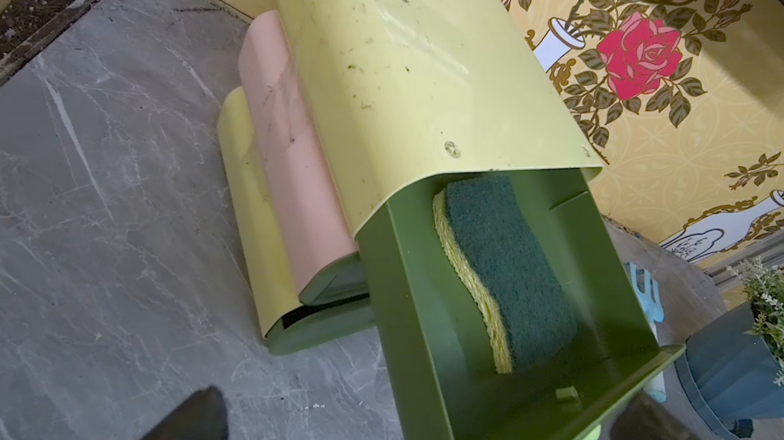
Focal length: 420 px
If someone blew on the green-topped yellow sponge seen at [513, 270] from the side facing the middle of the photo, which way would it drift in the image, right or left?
right
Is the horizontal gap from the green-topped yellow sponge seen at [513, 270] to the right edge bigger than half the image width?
no
